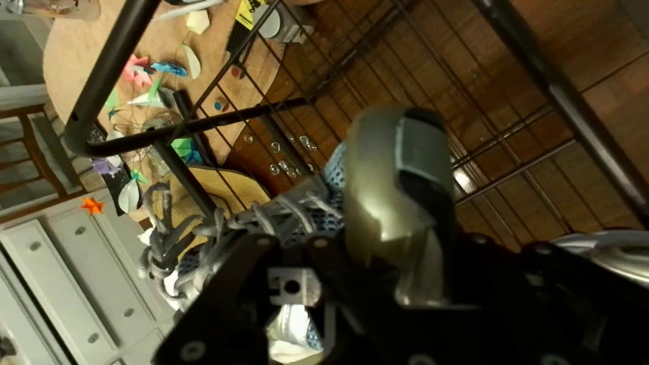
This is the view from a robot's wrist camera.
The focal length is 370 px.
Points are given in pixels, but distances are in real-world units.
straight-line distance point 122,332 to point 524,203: 1.72 m
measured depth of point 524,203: 0.53 m
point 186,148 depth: 0.73 m
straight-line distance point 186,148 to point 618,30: 0.69 m
